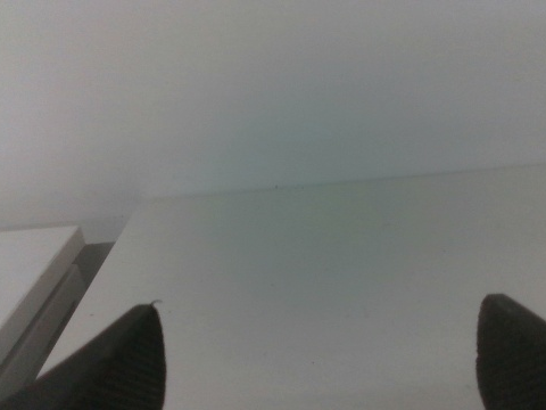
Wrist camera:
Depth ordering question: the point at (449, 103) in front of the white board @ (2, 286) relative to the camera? No
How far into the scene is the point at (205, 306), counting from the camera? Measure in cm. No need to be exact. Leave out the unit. 45
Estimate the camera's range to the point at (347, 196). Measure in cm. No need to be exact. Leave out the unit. 61
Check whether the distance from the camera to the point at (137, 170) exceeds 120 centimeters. No
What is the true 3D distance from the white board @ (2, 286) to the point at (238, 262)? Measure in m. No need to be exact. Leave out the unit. 0.23
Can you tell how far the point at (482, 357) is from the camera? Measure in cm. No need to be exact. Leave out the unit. 11
